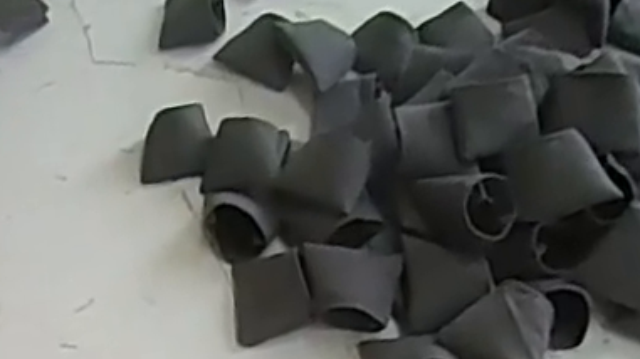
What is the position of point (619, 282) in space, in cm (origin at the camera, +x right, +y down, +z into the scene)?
(13.2, 4.6, 47.4)

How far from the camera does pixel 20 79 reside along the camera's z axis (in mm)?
555

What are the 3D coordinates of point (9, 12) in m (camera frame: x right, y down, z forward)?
(-0.182, -0.098, 0.582)

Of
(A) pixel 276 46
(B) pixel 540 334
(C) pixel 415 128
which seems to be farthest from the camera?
(A) pixel 276 46

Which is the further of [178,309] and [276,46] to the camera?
[276,46]

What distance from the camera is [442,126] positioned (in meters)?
0.48

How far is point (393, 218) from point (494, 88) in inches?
2.93

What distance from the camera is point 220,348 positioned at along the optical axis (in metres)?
0.46

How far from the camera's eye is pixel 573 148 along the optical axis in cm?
47.5

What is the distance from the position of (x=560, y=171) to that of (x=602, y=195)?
2.0 centimetres

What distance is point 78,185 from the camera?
1.680 ft

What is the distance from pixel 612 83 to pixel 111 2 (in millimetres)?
288

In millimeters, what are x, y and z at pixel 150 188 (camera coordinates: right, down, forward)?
(-86, 5, 512)

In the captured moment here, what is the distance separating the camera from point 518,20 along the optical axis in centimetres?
60.8

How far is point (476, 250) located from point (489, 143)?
49 millimetres

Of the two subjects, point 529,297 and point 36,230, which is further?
point 36,230

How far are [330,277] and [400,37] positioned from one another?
6.84 inches

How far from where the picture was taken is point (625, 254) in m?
0.47

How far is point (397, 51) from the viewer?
0.56 metres

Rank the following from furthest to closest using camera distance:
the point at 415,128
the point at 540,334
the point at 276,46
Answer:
the point at 276,46, the point at 415,128, the point at 540,334

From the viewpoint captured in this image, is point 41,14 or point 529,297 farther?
point 41,14

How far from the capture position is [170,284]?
0.48 metres

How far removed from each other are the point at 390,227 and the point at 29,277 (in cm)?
17.2
